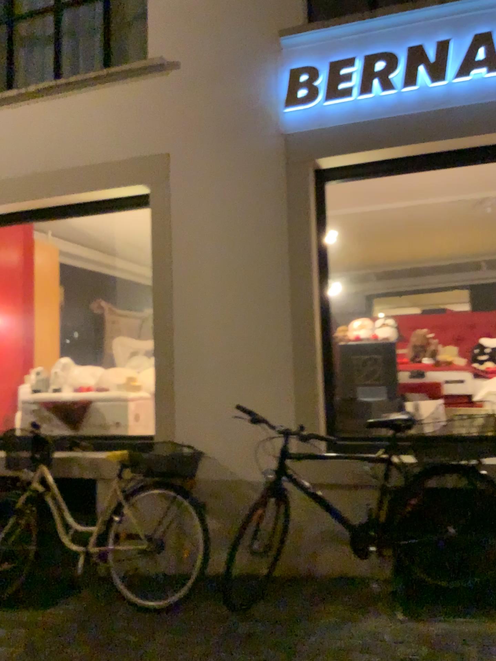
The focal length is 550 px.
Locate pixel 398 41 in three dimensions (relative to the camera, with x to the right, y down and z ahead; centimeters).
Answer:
(96, -179, 352)

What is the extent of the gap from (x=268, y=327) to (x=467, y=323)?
4.11 ft

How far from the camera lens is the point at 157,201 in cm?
396

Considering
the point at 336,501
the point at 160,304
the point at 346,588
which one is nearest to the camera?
the point at 346,588

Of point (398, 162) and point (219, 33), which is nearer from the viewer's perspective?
point (398, 162)

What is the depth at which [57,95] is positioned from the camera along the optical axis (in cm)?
429

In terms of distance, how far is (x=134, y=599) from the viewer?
10.5 feet

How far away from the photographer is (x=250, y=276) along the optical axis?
12.1ft

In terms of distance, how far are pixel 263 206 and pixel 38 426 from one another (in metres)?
2.45

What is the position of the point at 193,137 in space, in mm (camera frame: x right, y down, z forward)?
(-375, -1315, 3910)

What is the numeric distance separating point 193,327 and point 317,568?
67.3 inches

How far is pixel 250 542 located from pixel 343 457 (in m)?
0.89

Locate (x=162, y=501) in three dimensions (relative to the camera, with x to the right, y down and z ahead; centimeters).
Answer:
(-53, 111, 347)

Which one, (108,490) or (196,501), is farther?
(108,490)

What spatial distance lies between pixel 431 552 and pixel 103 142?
11.6 ft

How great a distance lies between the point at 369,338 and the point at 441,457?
911 mm

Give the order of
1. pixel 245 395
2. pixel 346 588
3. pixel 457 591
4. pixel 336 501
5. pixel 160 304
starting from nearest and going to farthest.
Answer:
pixel 457 591 → pixel 346 588 → pixel 336 501 → pixel 245 395 → pixel 160 304

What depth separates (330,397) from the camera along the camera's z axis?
12.0ft

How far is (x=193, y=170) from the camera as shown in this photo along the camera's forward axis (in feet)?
12.8

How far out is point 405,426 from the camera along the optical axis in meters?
3.46

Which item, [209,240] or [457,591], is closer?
[457,591]

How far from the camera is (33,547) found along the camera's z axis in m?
4.02

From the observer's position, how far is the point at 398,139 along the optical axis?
3.48 metres
